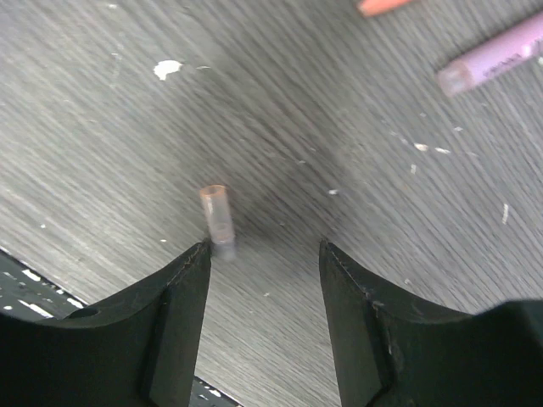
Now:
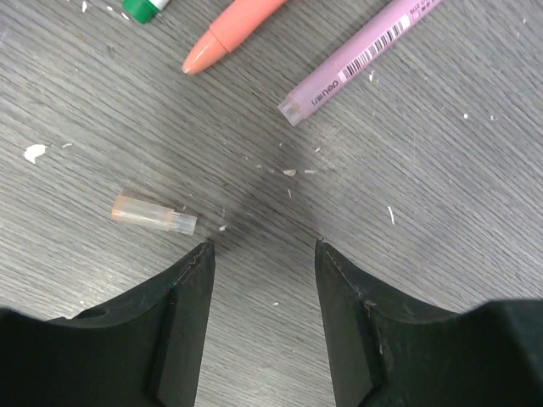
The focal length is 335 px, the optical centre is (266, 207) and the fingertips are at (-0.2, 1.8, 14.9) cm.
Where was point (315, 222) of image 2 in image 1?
[427, 205]
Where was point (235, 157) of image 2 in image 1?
[372, 118]
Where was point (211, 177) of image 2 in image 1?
[341, 135]
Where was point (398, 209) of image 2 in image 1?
[514, 208]
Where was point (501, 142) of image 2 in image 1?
out of view
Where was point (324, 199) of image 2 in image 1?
[445, 183]
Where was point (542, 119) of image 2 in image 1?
out of view
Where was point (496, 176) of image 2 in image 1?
out of view
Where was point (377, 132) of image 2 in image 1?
[524, 123]
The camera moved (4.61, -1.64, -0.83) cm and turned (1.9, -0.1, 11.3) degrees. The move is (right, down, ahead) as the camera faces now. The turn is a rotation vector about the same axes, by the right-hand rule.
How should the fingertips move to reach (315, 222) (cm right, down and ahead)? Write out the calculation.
In image 1: (427, 205)
Lens distortion: small
Corrected for the turn = (427, 205) rotated by (-1.9, 0.1, -11.3) degrees = (425, 184)
Disparity in x = 425 - 315 = 110 px
Pixels from centre = 425 - 266 = 159 px
Depth = (focal length × move right - pixels from centre × move ahead) / disparity = (335 × 4.61 - 159 × (-0.83)) / 110 = (1544.35 - (-131.97)) / 110 = 1676.32 / 110 = 15.2 cm
Right of the camera = (x - centre x) × depth / focal length = (315 - 266) × 15.2 / 335 = 2.2 cm
Down from the camera = (y - centre y) × depth / focal length = (222 - 207) × 15.2 / 335 = 0.7 cm
Offset = (right, down, depth) - fingertips = (2.2, 0.7, 15.2) - (-0.2, 1.8, 14.9) = (2.4, -1.1, 0.3) cm
Between the fingers? maybe
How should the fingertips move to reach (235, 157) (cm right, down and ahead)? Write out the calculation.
In image 1: (372, 118)
Lens distortion: small
Corrected for the turn = (372, 118) rotated by (-1.9, 0.1, -11.3) degrees = (353, 111)
Disparity in x = 353 - 235 = 118 px
Pixels from centre = 353 - 266 = 87 px
Depth = (focal length × move right - pixels from centre × move ahead) / disparity = (335 × 4.61 - 87 × (-0.83)) / 118 = (1544.35 - (-72.21)) / 118 = 1616.56 / 118 = 13.7 cm
Right of the camera = (x - centre x) × depth / focal length = (235 - 266) × 13.7 / 335 = -1.3 cm
Down from the camera = (y - centre y) × depth / focal length = (157 - 207) × 13.7 / 335 = -2.0 cm
Offset = (right, down, depth) - fingertips = (-1.3, -2.0, 13.7) - (-0.2, 1.8, 14.9) = (-1.1, -3.8, -1.2) cm
Between the fingers? no
